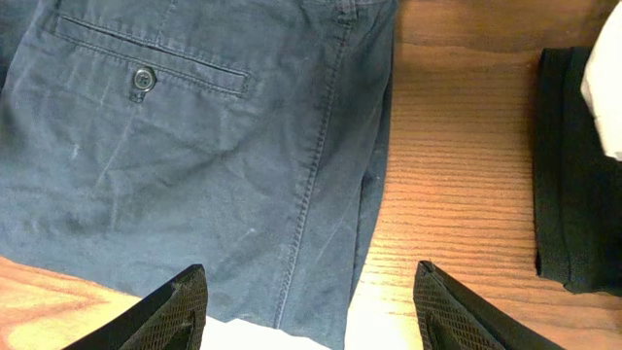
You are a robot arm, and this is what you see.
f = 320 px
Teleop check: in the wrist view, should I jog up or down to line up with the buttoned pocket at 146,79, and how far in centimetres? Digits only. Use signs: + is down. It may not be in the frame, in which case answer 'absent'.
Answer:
-3.8
